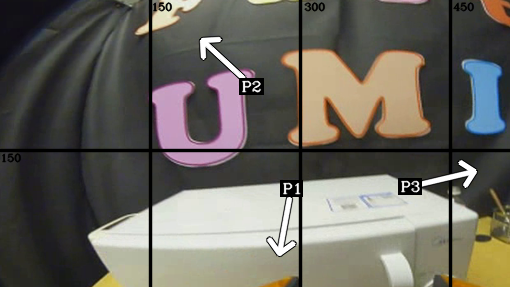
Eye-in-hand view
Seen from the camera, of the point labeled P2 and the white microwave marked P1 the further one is the point labeled P2.
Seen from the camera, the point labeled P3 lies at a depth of 49 cm.
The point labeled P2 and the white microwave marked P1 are 64 cm apart.
